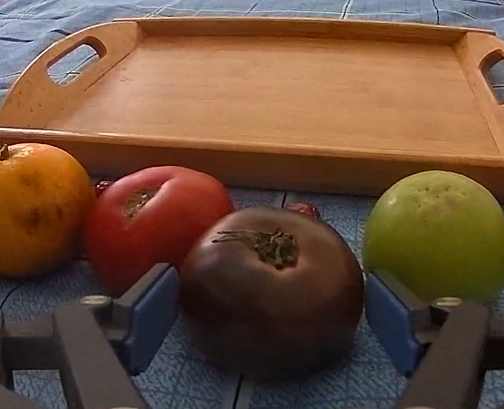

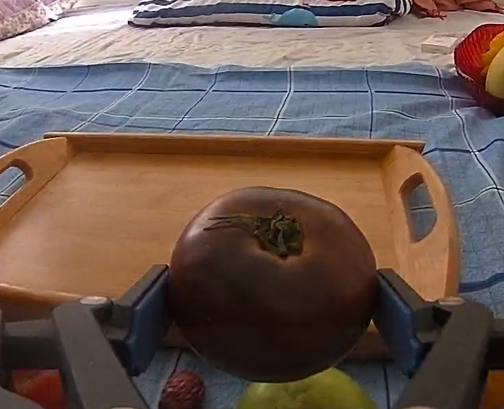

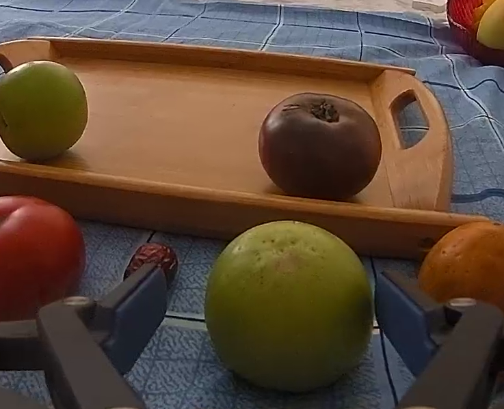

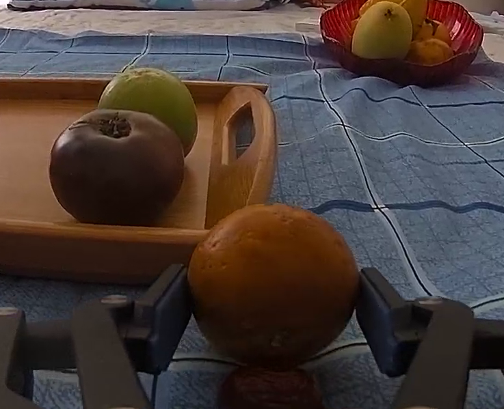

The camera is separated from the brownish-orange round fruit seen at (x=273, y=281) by 12.0 cm.
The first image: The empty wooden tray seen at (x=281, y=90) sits 35.9 cm from the camera.
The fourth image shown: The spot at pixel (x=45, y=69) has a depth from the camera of 51.1 cm.
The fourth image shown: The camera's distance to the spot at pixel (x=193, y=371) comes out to 16.0 cm.
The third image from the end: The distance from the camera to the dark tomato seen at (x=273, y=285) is 11.6 cm.
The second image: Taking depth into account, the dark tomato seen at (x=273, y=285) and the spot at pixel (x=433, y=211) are 26.9 cm apart.
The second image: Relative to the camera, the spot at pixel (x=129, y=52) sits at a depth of 98.2 cm.
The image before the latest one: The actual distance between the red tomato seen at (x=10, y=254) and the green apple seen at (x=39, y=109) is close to 11.4 cm.
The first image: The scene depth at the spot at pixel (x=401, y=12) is 54.2 cm.
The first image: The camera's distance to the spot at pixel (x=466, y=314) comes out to 8.8 cm.
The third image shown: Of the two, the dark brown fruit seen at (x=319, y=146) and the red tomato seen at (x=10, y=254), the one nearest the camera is the red tomato.
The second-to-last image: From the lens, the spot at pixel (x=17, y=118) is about 25.9 cm away.
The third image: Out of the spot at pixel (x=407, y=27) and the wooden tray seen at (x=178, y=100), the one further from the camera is the spot at pixel (x=407, y=27).
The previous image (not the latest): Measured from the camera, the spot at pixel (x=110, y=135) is 32.4 cm away.
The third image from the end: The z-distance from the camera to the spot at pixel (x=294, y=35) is 106.8 cm.
